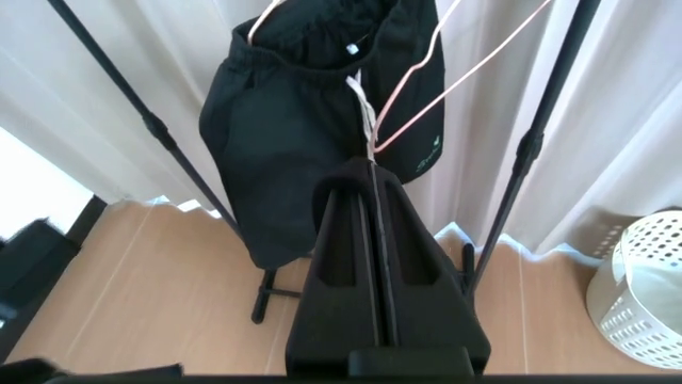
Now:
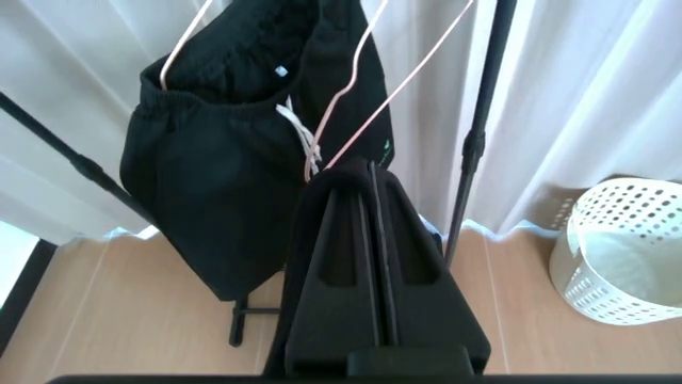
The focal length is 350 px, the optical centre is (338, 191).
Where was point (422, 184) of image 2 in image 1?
[463, 190]
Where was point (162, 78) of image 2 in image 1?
[250, 36]
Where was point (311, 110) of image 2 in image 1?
[375, 89]
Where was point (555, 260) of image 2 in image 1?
[594, 289]
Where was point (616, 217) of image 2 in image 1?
[669, 253]
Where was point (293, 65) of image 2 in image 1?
[365, 44]
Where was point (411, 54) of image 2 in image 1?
[475, 51]
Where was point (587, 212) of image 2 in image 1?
[637, 243]
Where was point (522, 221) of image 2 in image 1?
[563, 244]
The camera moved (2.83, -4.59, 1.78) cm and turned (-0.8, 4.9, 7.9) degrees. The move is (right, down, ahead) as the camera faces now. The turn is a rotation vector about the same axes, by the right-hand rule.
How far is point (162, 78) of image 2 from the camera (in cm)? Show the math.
In image 1: (250, 36)
Lens distortion: small
With the camera's turn undone = (250, 36) rotated by (0.8, -4.9, -7.9) degrees = (195, 42)
Parallax in y = 42 - 78 = -36 px
Pixels from centre = 42 - 191 = -149 px
Depth = (focal length * move down - pixels from centre * move ahead) / parallax = (350 * (-4.59) - (-149) * 1.78) / (-36) = (-1606.5 - (-265.22)) / (-36) = -1341.28 / (-36) = 37.3 cm
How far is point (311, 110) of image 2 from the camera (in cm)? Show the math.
In image 1: (375, 89)
Lens distortion: small
With the camera's turn undone = (375, 89) rotated by (0.8, -4.9, -7.9) degrees = (330, 82)
Parallax in y = 82 - 110 = -28 px
Pixels from centre = 82 - 191 = -109 px
Depth = (focal length * move down - pixels from centre * move ahead) / parallax = (350 * (-4.59) - (-109) * 1.78) / (-28) = (-1606.5 - (-194.02)) / (-28) = -1412.48 / (-28) = 50.4 cm
